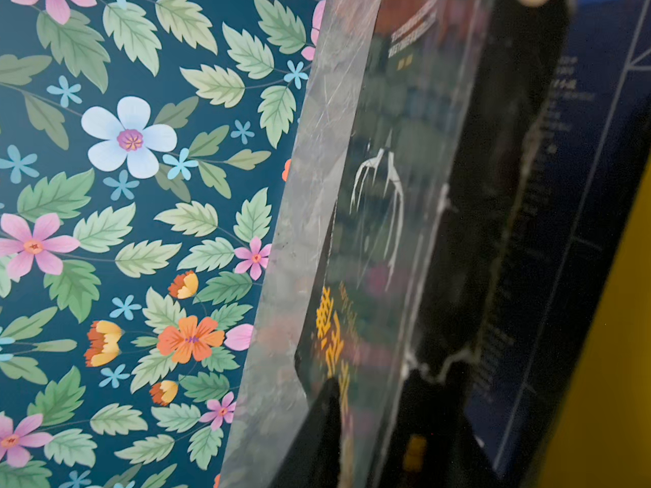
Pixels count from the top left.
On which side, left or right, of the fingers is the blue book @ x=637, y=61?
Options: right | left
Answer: right
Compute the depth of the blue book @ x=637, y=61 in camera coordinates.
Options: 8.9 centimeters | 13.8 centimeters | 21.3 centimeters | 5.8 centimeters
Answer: 8.9 centimeters
